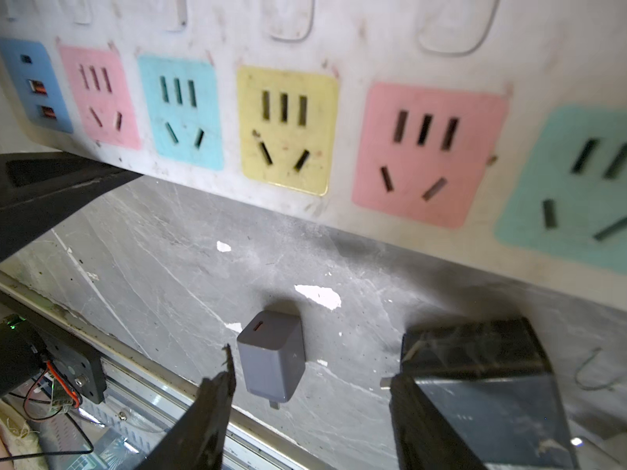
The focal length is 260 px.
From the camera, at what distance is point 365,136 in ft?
0.240

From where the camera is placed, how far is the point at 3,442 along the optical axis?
49.8 cm

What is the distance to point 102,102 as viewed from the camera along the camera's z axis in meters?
0.100

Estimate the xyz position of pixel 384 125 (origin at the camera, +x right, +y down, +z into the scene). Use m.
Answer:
(0.019, -0.027, 0.070)

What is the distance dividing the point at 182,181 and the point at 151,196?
78 millimetres

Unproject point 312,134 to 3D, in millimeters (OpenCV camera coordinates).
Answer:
(0, -27, 78)

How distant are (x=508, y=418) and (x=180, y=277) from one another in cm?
18.5

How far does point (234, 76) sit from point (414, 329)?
4.91 inches

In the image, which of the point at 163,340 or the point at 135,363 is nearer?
the point at 163,340

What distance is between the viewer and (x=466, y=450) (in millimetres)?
65

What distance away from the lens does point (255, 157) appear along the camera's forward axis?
87mm

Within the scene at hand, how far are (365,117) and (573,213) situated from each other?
0.054m

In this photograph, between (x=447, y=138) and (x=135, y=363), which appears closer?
(x=447, y=138)

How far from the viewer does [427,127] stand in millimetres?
66

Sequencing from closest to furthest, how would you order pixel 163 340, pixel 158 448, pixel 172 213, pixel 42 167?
1. pixel 158 448
2. pixel 42 167
3. pixel 172 213
4. pixel 163 340

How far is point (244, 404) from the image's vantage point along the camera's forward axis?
20.0 cm

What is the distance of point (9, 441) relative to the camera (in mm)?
490

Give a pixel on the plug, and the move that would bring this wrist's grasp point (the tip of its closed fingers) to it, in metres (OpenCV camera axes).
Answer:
[271,358], offset (-0.019, 0.007, 0.037)
